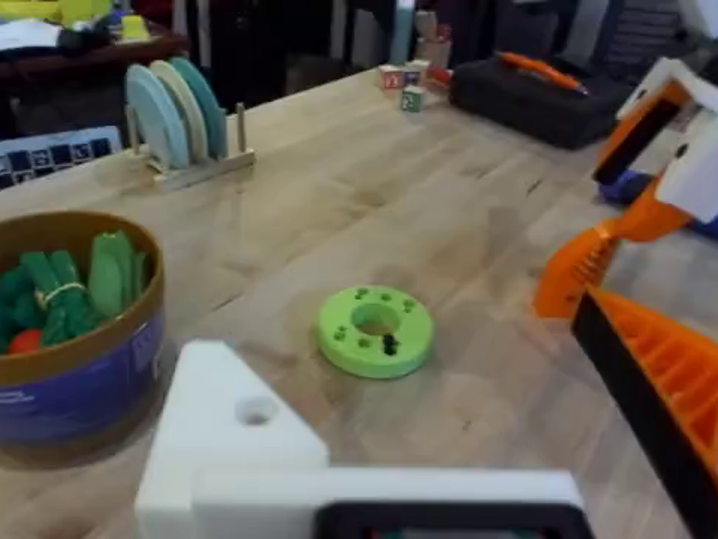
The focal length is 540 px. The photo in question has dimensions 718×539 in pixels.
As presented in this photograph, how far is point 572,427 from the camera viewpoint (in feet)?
1.215

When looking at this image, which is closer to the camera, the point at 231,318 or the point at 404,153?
the point at 231,318

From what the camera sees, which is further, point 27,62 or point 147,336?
point 27,62

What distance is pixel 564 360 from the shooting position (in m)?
0.424

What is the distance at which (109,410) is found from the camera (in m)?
0.297

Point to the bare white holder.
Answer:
[226,434]

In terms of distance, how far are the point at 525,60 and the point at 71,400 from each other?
31.54 inches

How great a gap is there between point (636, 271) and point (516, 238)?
11.3 cm

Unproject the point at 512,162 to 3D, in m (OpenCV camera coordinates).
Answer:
(0.199, -0.139, 0.726)

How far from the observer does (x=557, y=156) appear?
75.2 cm

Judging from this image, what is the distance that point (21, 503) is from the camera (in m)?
0.287

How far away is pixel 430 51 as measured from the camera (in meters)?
0.957

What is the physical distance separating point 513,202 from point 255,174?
0.983 feet

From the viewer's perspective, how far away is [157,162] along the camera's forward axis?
24.23 inches

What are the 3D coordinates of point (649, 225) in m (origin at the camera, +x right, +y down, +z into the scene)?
(0.197, -0.030, 0.383)

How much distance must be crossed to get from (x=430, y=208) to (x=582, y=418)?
290 mm

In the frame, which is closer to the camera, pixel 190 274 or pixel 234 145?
pixel 190 274

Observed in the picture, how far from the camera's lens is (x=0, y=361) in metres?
0.245
